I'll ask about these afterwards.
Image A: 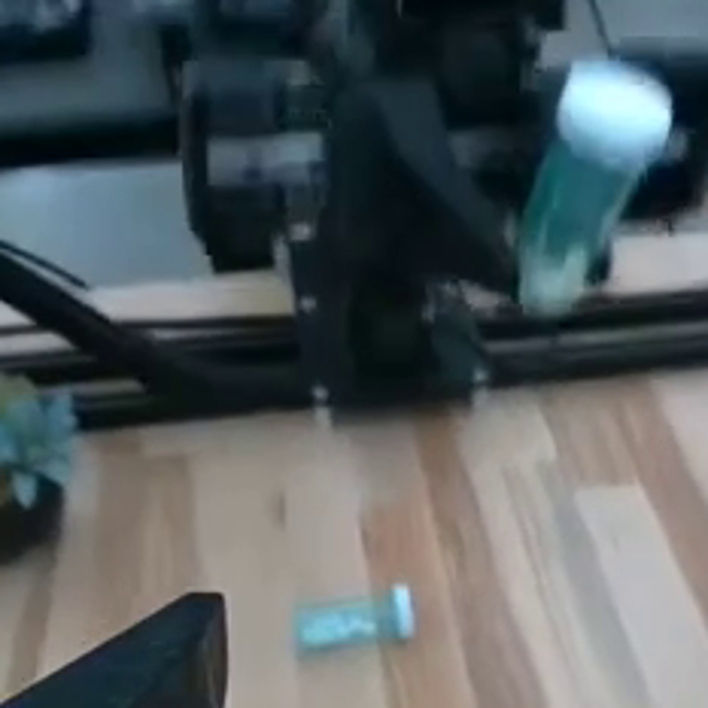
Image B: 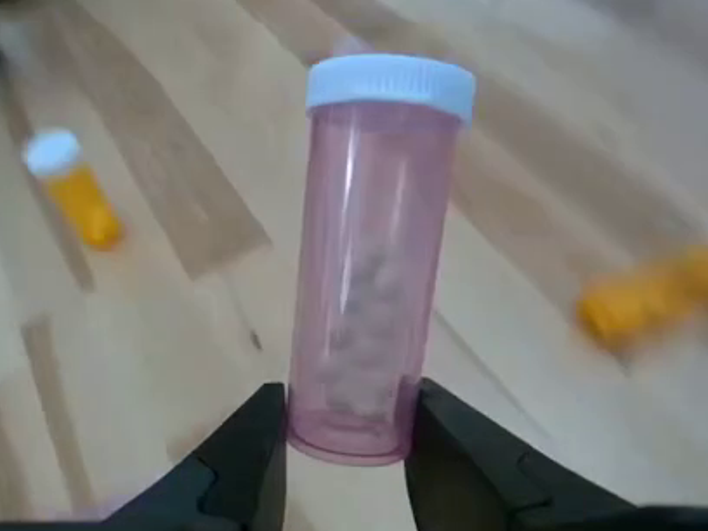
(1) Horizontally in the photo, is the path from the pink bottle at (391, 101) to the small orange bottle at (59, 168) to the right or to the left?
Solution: left
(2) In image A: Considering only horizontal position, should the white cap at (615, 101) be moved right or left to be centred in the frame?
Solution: left
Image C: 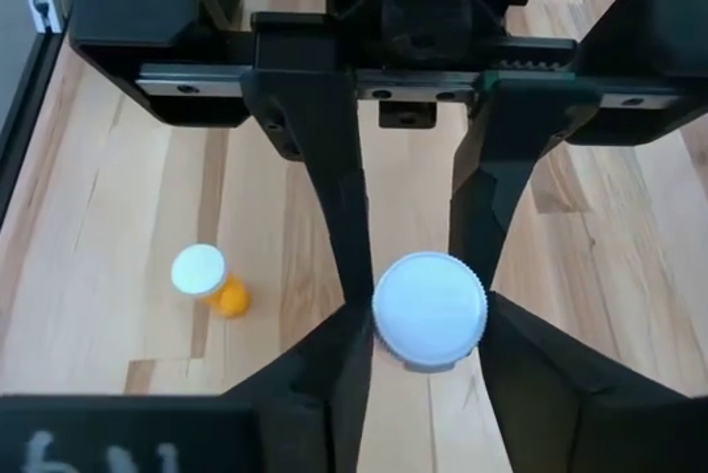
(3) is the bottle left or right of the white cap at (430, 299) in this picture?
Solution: left
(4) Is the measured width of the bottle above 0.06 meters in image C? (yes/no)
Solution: no
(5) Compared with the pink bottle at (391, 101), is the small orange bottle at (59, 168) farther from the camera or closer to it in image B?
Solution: farther
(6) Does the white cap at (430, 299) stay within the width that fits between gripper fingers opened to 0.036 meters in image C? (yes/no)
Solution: yes
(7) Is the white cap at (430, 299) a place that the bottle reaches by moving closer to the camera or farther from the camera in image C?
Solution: closer
